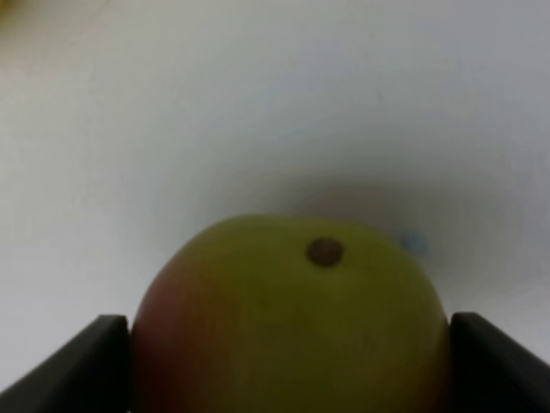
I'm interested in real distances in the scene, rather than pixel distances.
A straight line from pixel <385, 105> to pixel <400, 151> would be 0.013 meters long.
The straight-line distance between pixel <390, 163> and pixel <420, 24> is 0.035 meters.
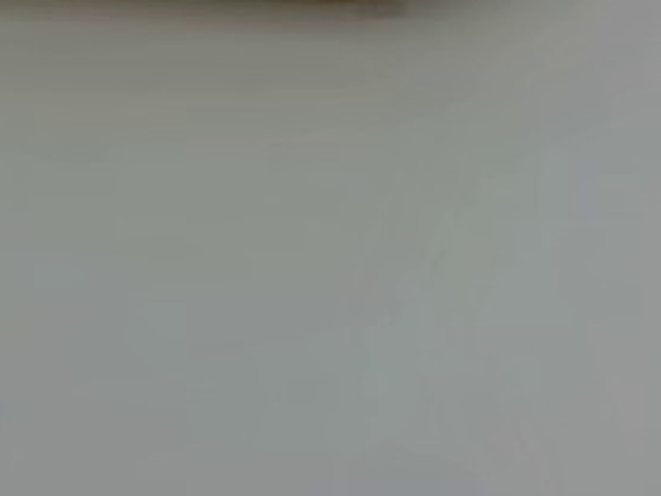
A straight line from pixel <633, 182> to pixel <335, 418> would be 0.139 meters long.
The straight-line distance between pixel <108, 60> and pixel <249, 373> is 0.153 meters.
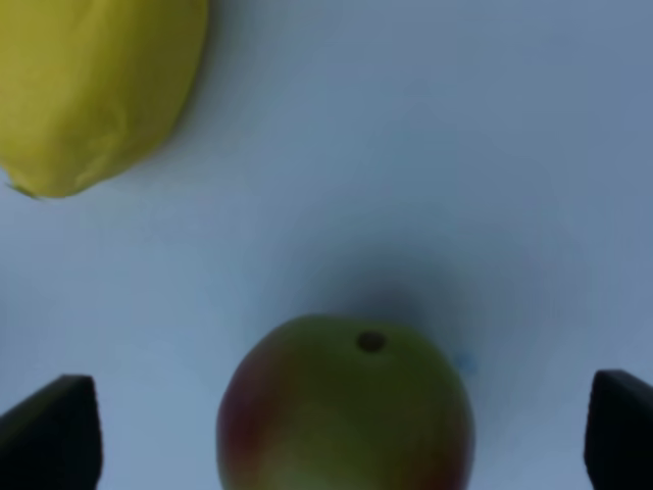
A straight line from pixel <625, 79> to pixel <464, 53> would be 0.049 meters long.
The straight-line distance between pixel <393, 278> and pixel <483, 317> is 0.032 meters.
